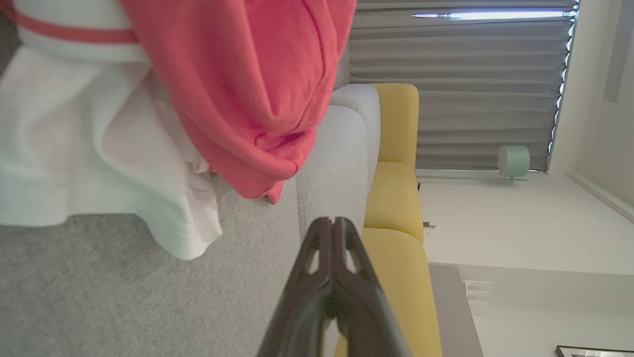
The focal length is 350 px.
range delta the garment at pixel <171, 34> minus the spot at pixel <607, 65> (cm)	-288
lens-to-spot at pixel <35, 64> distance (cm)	8
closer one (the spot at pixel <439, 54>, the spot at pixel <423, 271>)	spot at pixel <423, 271>
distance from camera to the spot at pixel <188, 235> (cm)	14
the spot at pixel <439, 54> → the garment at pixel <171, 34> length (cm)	366
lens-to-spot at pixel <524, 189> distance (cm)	306
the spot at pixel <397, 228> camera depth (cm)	179
